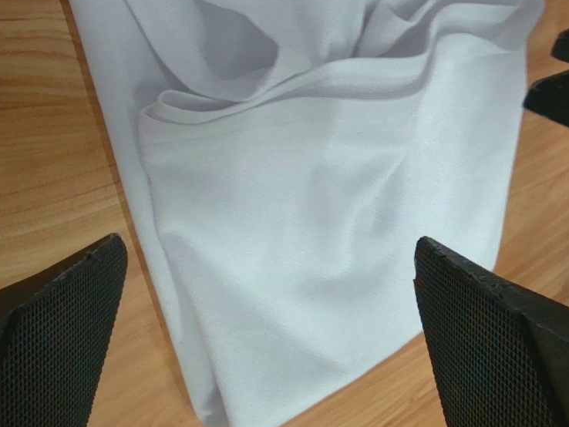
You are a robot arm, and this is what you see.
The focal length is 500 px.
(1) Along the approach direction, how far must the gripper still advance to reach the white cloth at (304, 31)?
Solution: 3.8 inches.
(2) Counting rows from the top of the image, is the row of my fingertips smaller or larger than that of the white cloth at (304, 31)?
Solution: Larger.
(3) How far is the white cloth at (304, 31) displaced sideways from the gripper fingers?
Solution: 0.5 inches right.
